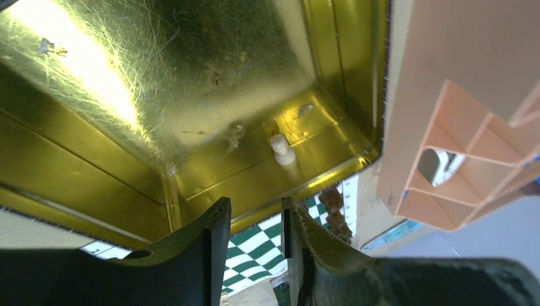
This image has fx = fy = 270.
- Estimate the camera's range to the spot at pixel (162, 34). Measure in centimeters. Leave out the unit.
= 12.8
- What's the camera depth reading for the spot at pixel (350, 67), in centimeters? Leave out the unit.
= 16.0
- Is the spot at pixel (451, 185) or the spot at pixel (151, 116) the nearer one?
= spot at pixel (151, 116)
- Compare the depth of the spot at pixel (39, 109) and the spot at pixel (304, 132); which is closer to the camera?
= spot at pixel (39, 109)
- Is the spot at pixel (428, 197) less than 22 cm away from where the picture was taken?
= No.
